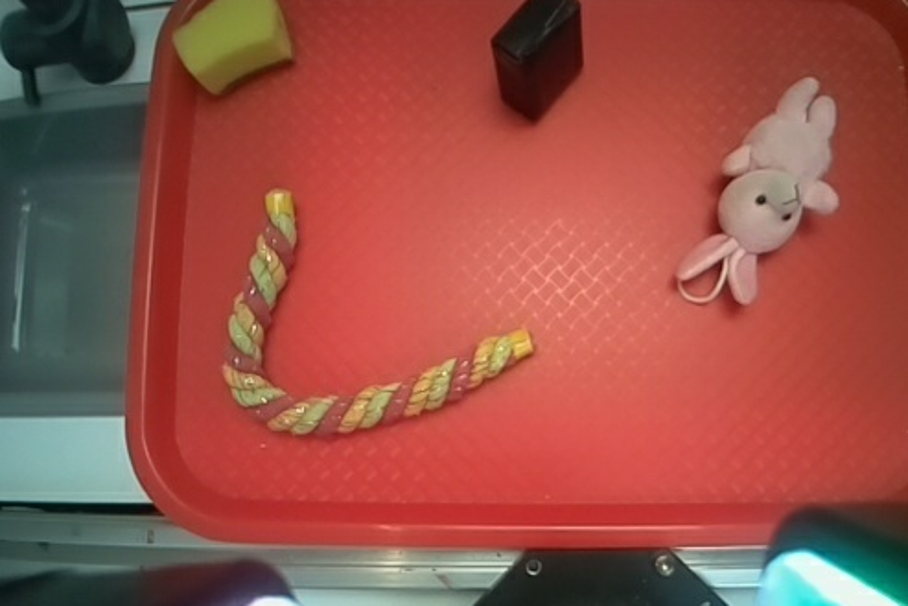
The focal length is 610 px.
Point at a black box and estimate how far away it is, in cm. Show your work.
Location: (538, 50)
Edges: (501, 93), (581, 6)
Span in pixels = √((581 - 501)² + (93 - 6)²) = 118 px
Actual span ≈ 5.2 cm
Depth = focal length × actual span / span in pixels = 610 × 5.2 / 118 = 26.9 cm
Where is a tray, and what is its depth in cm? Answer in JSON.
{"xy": [557, 518], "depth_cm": 27.5}
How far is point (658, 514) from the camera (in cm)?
27.7
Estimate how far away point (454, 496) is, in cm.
28.3
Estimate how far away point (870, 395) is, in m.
0.290
